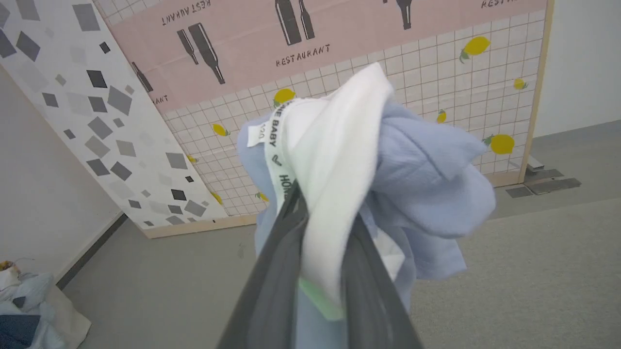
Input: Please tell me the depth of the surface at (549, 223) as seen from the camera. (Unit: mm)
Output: 380 millimetres.
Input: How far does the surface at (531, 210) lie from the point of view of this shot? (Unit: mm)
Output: 798 millimetres.
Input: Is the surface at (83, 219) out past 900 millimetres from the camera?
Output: Yes.
